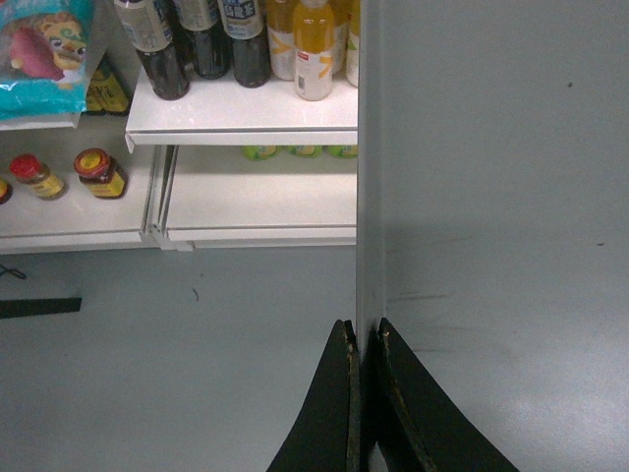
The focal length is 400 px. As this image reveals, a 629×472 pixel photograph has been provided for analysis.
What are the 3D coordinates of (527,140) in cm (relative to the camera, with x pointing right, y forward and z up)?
(6.2, 12.3, 3.2)

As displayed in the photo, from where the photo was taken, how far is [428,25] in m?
0.141

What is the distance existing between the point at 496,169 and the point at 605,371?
6.3 centimetres

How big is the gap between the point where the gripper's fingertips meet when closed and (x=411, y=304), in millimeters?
24

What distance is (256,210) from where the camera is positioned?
0.921 m

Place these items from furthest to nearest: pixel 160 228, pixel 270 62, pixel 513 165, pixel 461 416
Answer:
1. pixel 160 228
2. pixel 270 62
3. pixel 513 165
4. pixel 461 416

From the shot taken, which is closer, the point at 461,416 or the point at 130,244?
the point at 461,416

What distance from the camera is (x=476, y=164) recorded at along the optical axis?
0.391 feet

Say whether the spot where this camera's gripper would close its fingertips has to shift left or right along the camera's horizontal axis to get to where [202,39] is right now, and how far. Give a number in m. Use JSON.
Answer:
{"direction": "left", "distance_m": 0.206}

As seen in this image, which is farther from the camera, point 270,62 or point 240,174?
point 240,174

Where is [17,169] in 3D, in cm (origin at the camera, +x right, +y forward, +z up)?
(-63.9, 82.6, 15.6)

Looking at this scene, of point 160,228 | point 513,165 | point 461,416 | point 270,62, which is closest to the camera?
point 461,416

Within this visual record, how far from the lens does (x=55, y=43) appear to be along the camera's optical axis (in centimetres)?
62.3

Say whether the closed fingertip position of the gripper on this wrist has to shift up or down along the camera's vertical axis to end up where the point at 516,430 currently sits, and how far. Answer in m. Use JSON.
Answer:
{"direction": "down", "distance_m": 0.022}

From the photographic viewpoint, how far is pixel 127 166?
3.132ft

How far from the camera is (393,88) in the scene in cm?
13.8

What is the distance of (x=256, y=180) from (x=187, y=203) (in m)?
0.167

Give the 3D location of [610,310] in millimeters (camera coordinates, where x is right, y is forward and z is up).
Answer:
(82, 116, -19)

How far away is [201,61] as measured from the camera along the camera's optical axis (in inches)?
27.28

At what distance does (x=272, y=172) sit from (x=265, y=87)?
0.877 ft

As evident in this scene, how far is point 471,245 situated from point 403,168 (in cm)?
3.3

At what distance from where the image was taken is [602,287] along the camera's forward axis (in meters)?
0.116

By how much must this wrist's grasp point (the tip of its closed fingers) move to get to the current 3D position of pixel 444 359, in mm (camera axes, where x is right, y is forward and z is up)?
(23, 6, -8)

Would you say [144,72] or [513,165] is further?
[144,72]

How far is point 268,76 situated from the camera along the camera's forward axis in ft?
2.353

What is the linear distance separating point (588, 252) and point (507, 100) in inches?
2.08

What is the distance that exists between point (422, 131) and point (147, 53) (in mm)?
640
